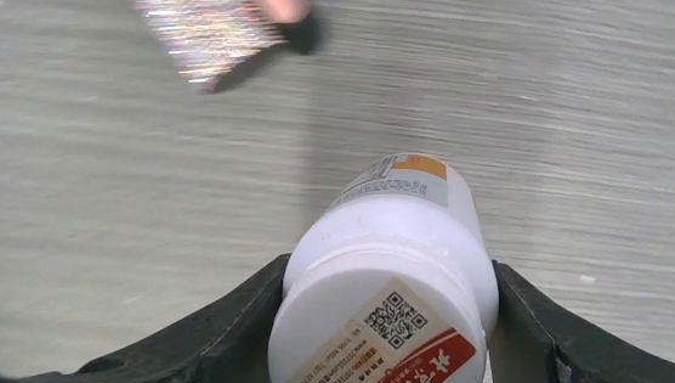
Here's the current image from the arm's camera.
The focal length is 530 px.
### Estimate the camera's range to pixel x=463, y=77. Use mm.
Looks like 238 mm.

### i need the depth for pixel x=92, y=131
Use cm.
Its depth is about 25.9 cm.

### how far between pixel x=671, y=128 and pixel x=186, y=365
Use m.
~0.241 m

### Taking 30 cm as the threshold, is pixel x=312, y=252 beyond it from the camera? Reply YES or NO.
NO.

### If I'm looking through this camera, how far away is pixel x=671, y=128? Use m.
0.229 m, roughly.

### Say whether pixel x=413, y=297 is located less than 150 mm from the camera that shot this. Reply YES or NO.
YES.

